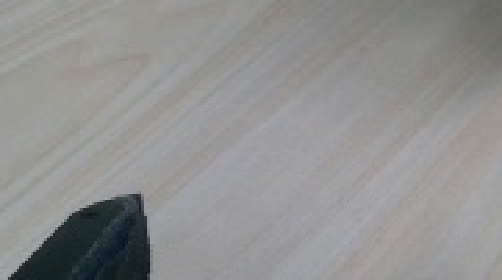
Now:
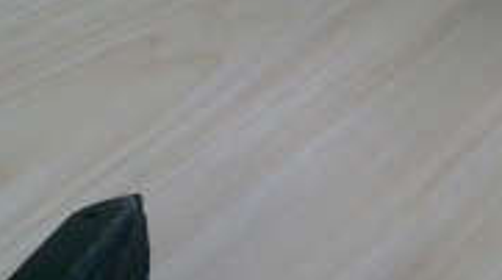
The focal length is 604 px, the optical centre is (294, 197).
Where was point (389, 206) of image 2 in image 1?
[322, 201]
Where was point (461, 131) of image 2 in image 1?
[402, 115]
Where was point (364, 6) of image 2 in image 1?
out of view
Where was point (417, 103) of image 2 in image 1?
[355, 89]
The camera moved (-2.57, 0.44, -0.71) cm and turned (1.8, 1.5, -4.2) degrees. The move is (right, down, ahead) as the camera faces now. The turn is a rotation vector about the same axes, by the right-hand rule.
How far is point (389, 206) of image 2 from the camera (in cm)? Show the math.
Match in image 1: (322, 201)
Lens distortion: small
Without the rotation = (322, 201) rotated by (-1.8, -1.5, 4.2) degrees = (305, 221)
Parallax in x = 305 - 389 = -84 px
Pixels from centre = 305 - 294 = 11 px
Depth = (focal length · move right - pixels from centre · move ahead) / parallax = (604 · (-2.57) - 11 · (-0.71)) / (-84) = (-1552.28 - (-7.81)) / (-84) = -1544.47 / (-84) = 18.4 cm
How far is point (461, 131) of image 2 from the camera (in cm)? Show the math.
Match in image 1: (402, 115)
Lens distortion: small
Without the rotation = (402, 115) rotated by (-1.8, -1.5, 4.2) degrees = (390, 142)
Parallax in x = 390 - 461 = -71 px
Pixels from centre = 390 - 294 = 96 px
Depth = (focal length · move right - pixels from centre · move ahead) / parallax = (604 · (-2.57) - 96 · (-0.71)) / (-71) = (-1552.28 - (-68.16)) / (-71) = -1484.12 / (-71) = 20.9 cm
